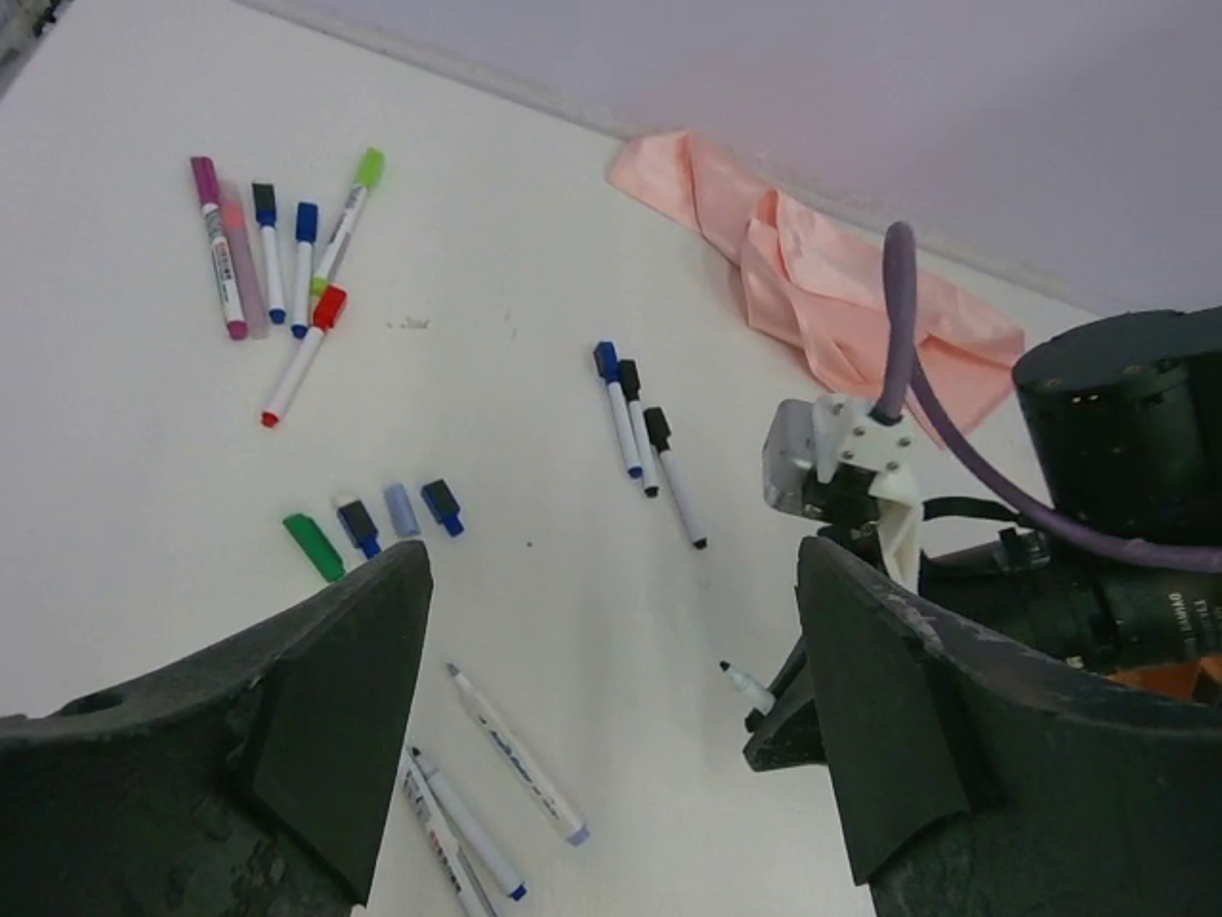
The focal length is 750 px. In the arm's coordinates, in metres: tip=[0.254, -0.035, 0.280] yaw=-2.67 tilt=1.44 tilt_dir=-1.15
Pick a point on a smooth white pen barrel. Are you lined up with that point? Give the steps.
Smooth white pen barrel: pixel (417, 793)
Where the gripper would land if lowered straight down: (415, 768)
Offset right in the image ≈ 0.001 m
Offset up in the image ≈ -0.013 m
Image right, in the arm's axes = (cos(yaw), sin(yaw)) = (cos(-2.67), sin(-2.67)) = (-0.891, -0.454)
Image up, in the arm's axes = (-sin(yaw), cos(yaw)) = (0.454, -0.891)
Move = offset right * image right + offset up * image up = 0.001 * (-0.891, -0.454) + (-0.013) * (0.454, -0.891) = (-0.007, 0.011) m
Target = tip + move = (0.254, -0.035) + (-0.007, 0.011) = (0.247, -0.024) m
Distance to move = sqrt((-0.007)^2 + 0.011^2) = 0.013 m
Lined up (within 0.02 m)? 0.013 < 0.02, so yes
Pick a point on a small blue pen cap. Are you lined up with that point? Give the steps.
Small blue pen cap: pixel (604, 354)
Where the gripper would land if lowered straight down: (415, 768)
Offset right in the image ≈ 0.093 m
Offset up in the image ≈ 0.276 m
Image right, in the arm's axes = (cos(yaw), sin(yaw)) = (cos(-2.67), sin(-2.67)) = (-0.891, -0.454)
Image up, in the arm's axes = (-sin(yaw), cos(yaw)) = (0.454, -0.891)
Move = offset right * image right + offset up * image up = 0.093 * (-0.891, -0.454) + 0.276 * (0.454, -0.891) = (0.042, -0.288) m
Target = tip + move = (0.254, -0.035) + (0.042, -0.288) = (0.296, -0.323) m
Distance to move = sqrt(0.042^2 + (-0.288)^2) = 0.291 m
Lined up (within 0.02 m)? 0.291 >= 0.02, so no
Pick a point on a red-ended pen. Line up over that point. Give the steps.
Red-ended pen: pixel (333, 300)
Where the gripper would land if lowered straight down: (415, 768)
Offset right in the image ≈ -0.088 m
Offset up in the image ≈ 0.265 m
Image right, in the arm's axes = (cos(yaw), sin(yaw)) = (cos(-2.67), sin(-2.67)) = (-0.891, -0.454)
Image up, in the arm's axes = (-sin(yaw), cos(yaw)) = (0.454, -0.891)
Move = offset right * image right + offset up * image up = -0.088 * (-0.891, -0.454) + 0.265 * (0.454, -0.891) = (0.199, -0.196) m
Target = tip + move = (0.254, -0.035) + (0.199, -0.196) = (0.453, -0.231) m
Distance to move = sqrt(0.199^2 + (-0.196)^2) = 0.279 m
Lined up to begin with (within 0.02 m)? 0.279 >= 0.02, so no
